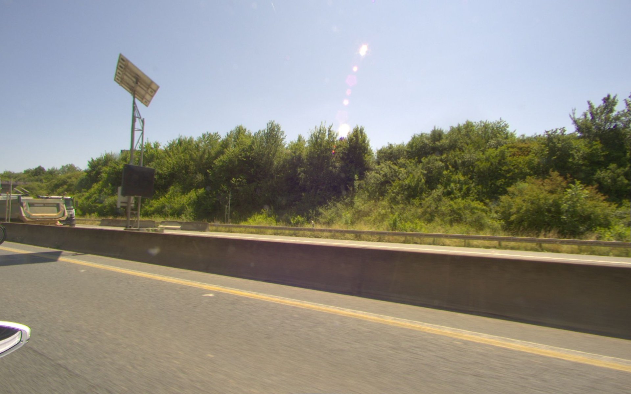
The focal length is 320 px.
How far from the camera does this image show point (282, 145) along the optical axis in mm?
40778

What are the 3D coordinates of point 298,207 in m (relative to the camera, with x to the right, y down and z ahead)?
(-1.98, 0.56, 36.78)

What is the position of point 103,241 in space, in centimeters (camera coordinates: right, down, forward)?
(-707, 123, 1074)

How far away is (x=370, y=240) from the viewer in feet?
79.8

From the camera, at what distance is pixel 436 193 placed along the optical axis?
29629 millimetres

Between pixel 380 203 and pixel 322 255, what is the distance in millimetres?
25900

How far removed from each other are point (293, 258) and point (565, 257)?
56.0 feet

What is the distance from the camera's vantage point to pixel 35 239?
44.3 ft

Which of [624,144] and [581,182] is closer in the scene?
[581,182]

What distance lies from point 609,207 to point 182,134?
53.5 m

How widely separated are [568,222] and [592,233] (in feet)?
4.44

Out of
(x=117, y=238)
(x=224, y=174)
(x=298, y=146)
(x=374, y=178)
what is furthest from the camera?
(x=224, y=174)

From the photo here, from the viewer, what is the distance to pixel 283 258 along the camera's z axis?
6.79 metres

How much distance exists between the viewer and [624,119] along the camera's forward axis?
26.0 meters

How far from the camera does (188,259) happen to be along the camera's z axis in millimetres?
8299

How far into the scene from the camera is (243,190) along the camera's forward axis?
137 feet

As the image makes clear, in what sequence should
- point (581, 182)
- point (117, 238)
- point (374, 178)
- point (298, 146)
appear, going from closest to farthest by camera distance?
point (117, 238) < point (581, 182) < point (374, 178) < point (298, 146)

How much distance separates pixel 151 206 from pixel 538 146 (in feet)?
162

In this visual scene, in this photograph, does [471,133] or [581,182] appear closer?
[581,182]

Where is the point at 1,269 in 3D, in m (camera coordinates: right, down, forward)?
(-7.54, 1.53, 7.74)

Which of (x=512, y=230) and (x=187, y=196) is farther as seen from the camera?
(x=187, y=196)

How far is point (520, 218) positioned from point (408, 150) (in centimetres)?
1519

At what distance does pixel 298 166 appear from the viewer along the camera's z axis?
3863 cm
